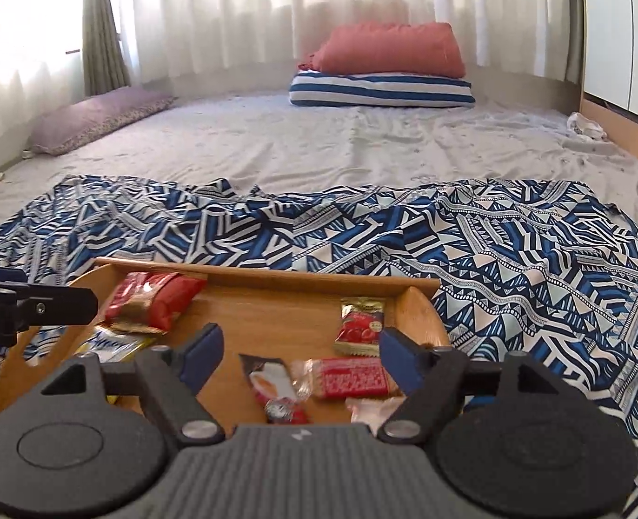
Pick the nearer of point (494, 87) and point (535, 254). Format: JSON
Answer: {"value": "point (535, 254)"}
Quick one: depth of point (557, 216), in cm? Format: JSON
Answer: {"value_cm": 44.9}
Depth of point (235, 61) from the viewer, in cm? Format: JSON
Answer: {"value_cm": 139.0}
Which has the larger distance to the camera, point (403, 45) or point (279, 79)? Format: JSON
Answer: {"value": "point (279, 79)"}
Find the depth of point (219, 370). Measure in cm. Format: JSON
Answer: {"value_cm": 25.7}
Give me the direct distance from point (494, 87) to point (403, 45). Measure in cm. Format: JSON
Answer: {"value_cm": 54.5}
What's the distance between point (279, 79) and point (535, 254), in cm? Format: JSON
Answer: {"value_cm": 140.8}
